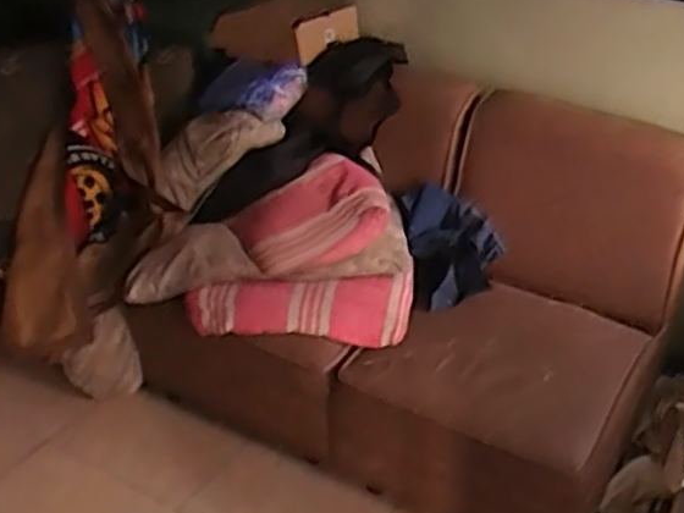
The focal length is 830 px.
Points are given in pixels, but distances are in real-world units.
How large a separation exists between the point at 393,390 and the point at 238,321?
379 mm

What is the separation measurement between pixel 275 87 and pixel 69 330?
75.0cm

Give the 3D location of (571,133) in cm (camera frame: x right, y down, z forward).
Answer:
(53.4, -28.7, 189.7)

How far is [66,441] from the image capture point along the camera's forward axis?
1.997 meters

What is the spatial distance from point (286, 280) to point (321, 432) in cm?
34.1

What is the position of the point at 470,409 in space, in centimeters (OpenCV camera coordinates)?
(24.8, 29.5, 158.2)

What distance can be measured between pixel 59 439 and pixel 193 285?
492 millimetres

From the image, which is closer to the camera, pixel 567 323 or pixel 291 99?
pixel 567 323

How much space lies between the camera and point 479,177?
1988mm

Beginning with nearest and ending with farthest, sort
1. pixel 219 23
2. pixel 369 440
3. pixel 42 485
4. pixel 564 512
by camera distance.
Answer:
pixel 564 512, pixel 369 440, pixel 42 485, pixel 219 23

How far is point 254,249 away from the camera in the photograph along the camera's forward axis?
1.850 meters

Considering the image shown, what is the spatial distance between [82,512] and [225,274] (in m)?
0.585

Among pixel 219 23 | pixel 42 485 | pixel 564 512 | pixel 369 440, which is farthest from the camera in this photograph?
pixel 219 23

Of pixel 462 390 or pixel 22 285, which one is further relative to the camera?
pixel 22 285

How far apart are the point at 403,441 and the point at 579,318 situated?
1.416 ft

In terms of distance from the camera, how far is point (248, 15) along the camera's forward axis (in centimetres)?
221.0

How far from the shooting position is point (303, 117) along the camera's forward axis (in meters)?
2.118

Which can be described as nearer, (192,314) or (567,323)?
(567,323)

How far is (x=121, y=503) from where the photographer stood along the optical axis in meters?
1.842

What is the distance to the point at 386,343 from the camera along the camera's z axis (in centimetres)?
174.1

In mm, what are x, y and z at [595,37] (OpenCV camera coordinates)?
(672, -583, 2150)

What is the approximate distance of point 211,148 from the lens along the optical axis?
6.737 feet

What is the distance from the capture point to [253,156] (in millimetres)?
1973
